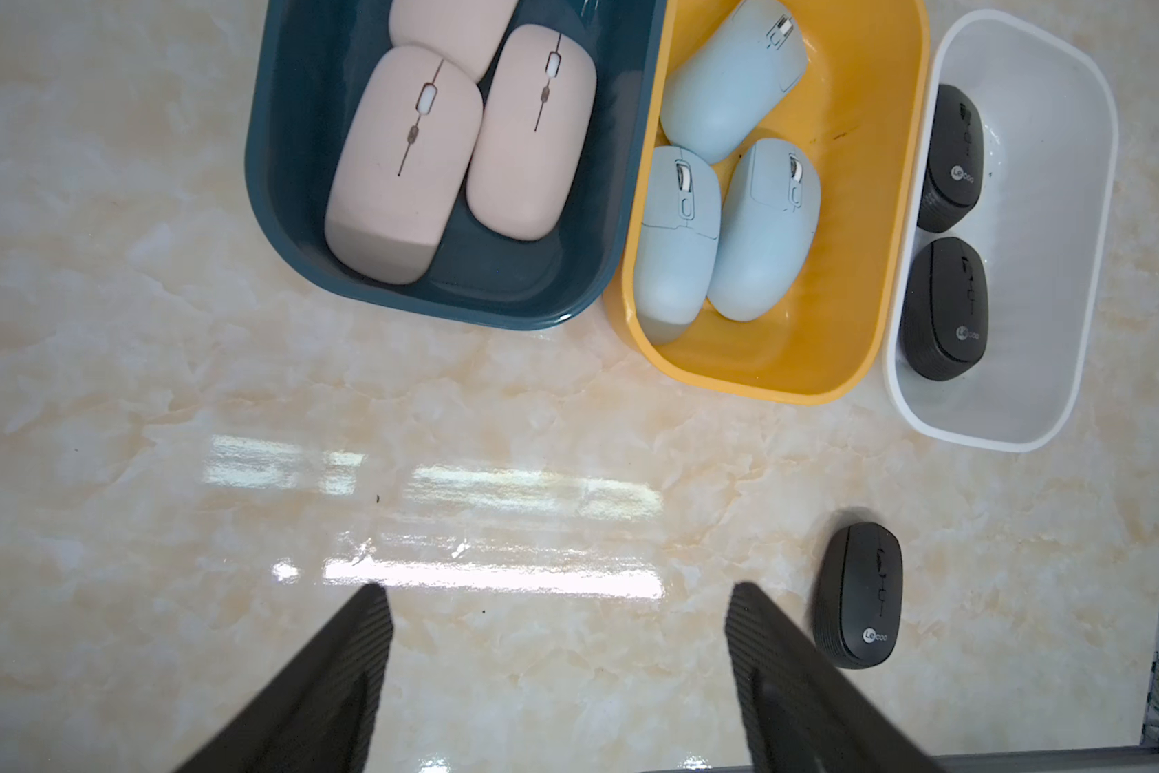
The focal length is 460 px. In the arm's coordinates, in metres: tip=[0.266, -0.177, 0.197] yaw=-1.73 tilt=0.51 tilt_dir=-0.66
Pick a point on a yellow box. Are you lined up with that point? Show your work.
Yellow box: at (799, 355)
Where the gripper would land: (481, 433)
Offset right in the picture ≈ 0.205 m
Offset up in the picture ≈ 0.042 m
Picture right, in the arm's axes = (cos(yaw), sin(yaw)) = (cos(-1.73), sin(-1.73)) = (-0.159, -0.987)
Picture up, in the arm's axes = (-sin(yaw), cos(yaw)) = (0.987, -0.159)
Move = offset right × picture right + offset up × picture up = 0.205 × (-0.159, -0.987) + 0.042 × (0.987, -0.159) = (0.009, -0.209) m
Target = tip + move = (0.266, -0.177) + (0.009, -0.209) = (0.275, -0.386) m
Distance to move = √(0.009² + (-0.209)²) = 0.209 m
Lined up (within 0.02 m)? 0.209 ≥ 0.02, so no
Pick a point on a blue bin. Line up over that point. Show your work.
Blue bin: at (496, 281)
Where the gripper would land: (481, 433)
Offset right in the picture ≈ 0.010 m
Offset up in the picture ≈ 0.085 m
Picture right, in the arm's axes = (cos(yaw), sin(yaw)) = (cos(-1.73), sin(-1.73)) = (-0.159, -0.987)
Picture up, in the arm's axes = (-sin(yaw), cos(yaw)) = (0.987, -0.159)
Move = offset right × picture right + offset up × picture up = 0.010 × (-0.159, -0.987) + 0.085 × (0.987, -0.159) = (0.082, -0.023) m
Target = tip + move = (0.266, -0.177) + (0.082, -0.023) = (0.348, -0.200) m
Distance to move = √(0.082² + (-0.023)²) = 0.085 m
Lined up before moving (within 0.02 m)? 0.085 ≥ 0.02, so no
